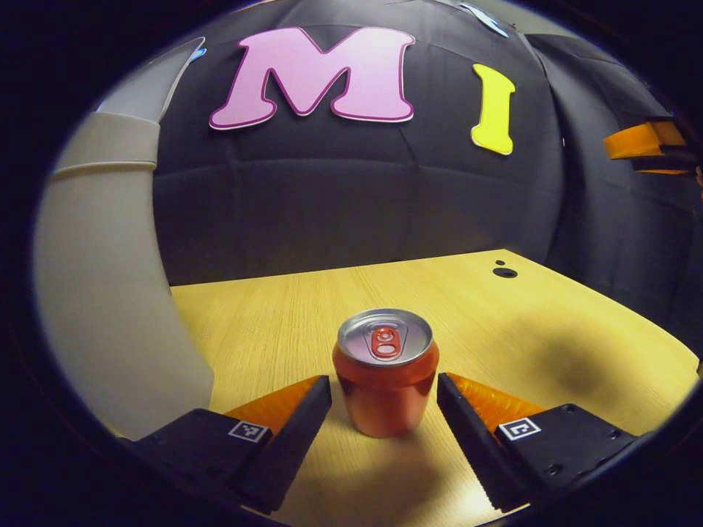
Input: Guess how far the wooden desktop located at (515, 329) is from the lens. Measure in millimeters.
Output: Looks like 261 millimeters.
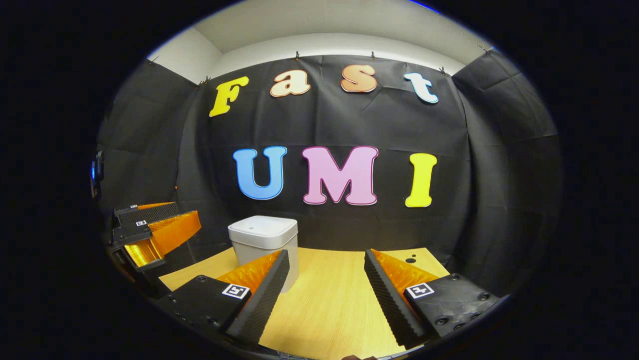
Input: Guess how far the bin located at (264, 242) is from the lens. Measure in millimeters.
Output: Looks like 412 millimeters.
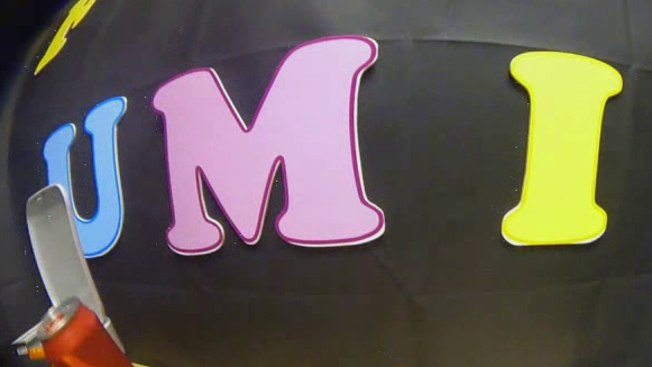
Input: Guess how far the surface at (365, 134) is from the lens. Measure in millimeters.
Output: Looks like 465 millimeters.
